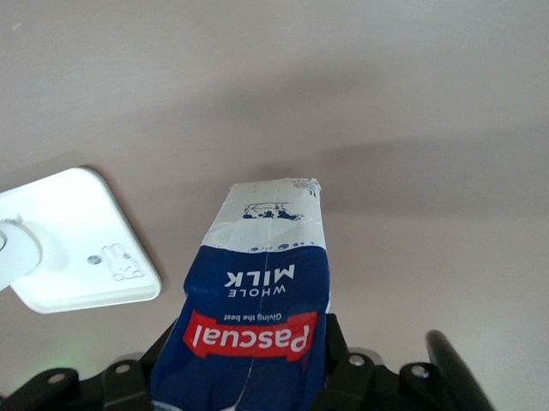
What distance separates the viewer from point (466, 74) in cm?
28.3

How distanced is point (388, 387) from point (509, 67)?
0.290m

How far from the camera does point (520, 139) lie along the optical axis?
0.971ft

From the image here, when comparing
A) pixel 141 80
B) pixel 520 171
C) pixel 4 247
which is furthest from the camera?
pixel 4 247

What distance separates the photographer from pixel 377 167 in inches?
13.38

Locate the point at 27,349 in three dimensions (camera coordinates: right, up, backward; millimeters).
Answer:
(-530, -304, -699)

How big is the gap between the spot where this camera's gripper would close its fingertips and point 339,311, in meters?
0.303

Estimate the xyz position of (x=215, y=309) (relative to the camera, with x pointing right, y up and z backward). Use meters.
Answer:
(-0.023, -0.040, -0.128)

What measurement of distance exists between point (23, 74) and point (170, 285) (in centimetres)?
32.7

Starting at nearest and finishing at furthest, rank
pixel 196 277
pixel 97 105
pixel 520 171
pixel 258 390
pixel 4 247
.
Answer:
1. pixel 258 390
2. pixel 196 277
3. pixel 520 171
4. pixel 97 105
5. pixel 4 247

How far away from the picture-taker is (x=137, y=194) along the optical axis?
43.1cm

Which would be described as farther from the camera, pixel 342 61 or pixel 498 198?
pixel 498 198

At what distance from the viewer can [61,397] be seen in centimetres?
9.6

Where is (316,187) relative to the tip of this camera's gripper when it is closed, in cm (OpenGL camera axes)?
(4.0, 7.3, -7.3)

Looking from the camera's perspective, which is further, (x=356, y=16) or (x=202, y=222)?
(x=202, y=222)

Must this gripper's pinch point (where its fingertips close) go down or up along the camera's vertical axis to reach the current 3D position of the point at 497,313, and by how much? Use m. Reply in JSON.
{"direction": "down", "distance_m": 0.066}

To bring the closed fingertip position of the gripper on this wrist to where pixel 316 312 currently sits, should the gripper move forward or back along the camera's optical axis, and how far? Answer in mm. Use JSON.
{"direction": "back", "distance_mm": 40}

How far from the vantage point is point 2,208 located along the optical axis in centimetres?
50.1

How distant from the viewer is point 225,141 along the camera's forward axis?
0.367m

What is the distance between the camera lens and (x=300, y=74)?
31.6cm

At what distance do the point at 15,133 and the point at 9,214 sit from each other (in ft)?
0.474

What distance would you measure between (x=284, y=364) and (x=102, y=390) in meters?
0.057

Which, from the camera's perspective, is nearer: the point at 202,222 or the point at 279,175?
the point at 279,175

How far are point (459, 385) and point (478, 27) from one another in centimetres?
28.5

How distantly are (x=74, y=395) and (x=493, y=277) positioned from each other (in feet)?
1.323

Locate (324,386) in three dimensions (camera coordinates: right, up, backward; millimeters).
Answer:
(15, -56, -102)

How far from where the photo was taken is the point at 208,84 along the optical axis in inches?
13.47
